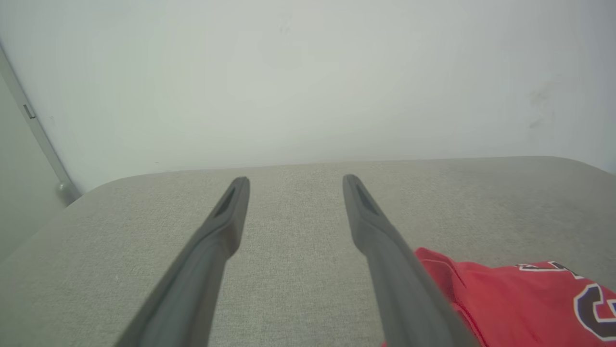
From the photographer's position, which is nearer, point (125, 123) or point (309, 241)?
point (309, 241)

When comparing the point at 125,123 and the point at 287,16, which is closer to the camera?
the point at 287,16

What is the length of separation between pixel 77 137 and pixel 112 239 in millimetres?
530

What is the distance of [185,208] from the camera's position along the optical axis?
361 mm

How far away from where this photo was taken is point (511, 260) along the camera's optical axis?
0.856ft

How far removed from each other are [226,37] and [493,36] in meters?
0.653

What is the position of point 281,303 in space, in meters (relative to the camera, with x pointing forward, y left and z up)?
(0.226, 0.025, -0.135)

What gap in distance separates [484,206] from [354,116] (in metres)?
0.382

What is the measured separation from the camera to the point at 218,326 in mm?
208

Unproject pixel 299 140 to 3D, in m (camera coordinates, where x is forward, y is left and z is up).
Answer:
(0.668, 0.023, 0.069)

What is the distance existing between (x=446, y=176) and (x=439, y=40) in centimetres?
35.9

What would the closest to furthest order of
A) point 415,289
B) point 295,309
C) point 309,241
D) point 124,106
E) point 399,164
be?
point 415,289
point 295,309
point 309,241
point 399,164
point 124,106

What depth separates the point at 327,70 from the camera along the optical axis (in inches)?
23.13

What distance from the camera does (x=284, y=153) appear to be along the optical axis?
68.6cm

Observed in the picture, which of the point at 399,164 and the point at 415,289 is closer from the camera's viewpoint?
the point at 415,289

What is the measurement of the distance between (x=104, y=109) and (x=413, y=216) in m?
0.763

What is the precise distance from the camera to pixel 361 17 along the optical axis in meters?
0.539

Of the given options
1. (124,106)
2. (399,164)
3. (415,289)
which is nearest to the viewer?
(415,289)

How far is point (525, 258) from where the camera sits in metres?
0.264

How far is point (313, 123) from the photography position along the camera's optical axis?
0.649 m

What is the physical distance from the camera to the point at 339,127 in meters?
0.659

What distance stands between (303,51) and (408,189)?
39.8cm

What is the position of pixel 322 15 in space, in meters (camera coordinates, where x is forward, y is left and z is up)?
(0.534, -0.033, 0.338)
